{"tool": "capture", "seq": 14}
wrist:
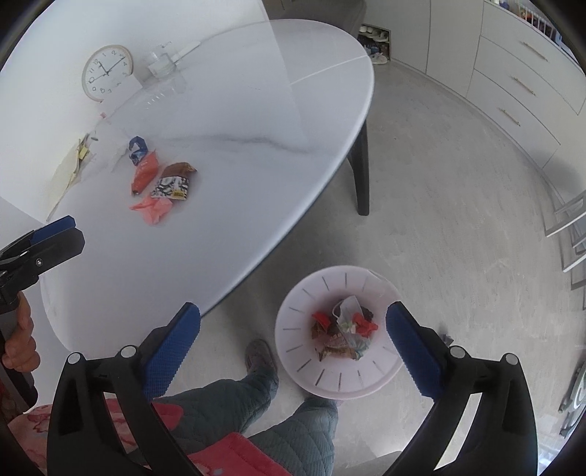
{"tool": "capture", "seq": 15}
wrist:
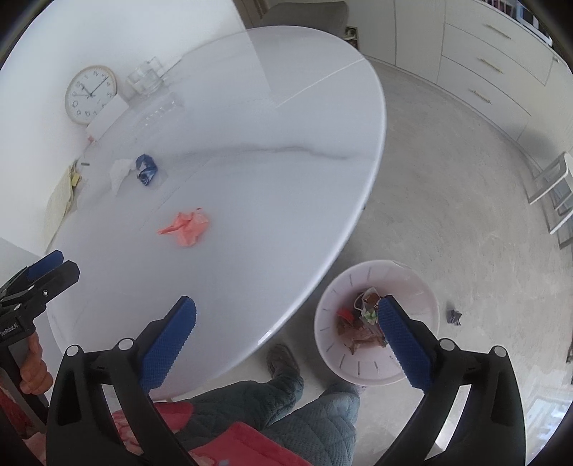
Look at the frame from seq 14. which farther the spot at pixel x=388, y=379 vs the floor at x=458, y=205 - the floor at x=458, y=205
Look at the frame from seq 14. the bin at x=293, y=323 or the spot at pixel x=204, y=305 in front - the spot at pixel x=204, y=305
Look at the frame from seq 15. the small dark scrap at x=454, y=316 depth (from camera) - 0.71 meters
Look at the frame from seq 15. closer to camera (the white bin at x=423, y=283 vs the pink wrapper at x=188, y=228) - the pink wrapper
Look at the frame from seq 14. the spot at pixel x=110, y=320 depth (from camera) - 0.24 meters
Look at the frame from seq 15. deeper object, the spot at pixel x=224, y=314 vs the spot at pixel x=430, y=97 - the spot at pixel x=430, y=97
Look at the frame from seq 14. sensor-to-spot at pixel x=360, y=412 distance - 0.71 meters
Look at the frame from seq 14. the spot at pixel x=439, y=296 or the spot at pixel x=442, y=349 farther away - the spot at pixel x=439, y=296
